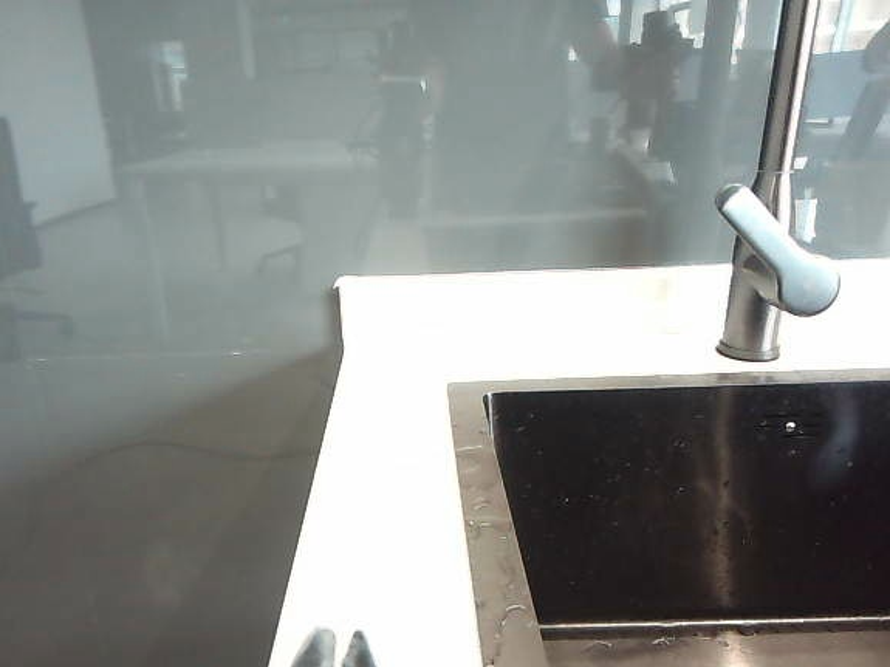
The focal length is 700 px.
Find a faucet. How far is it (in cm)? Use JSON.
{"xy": [777, 277], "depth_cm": 48.1}
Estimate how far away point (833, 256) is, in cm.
62.0
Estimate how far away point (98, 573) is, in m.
0.71
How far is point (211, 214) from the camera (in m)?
0.59
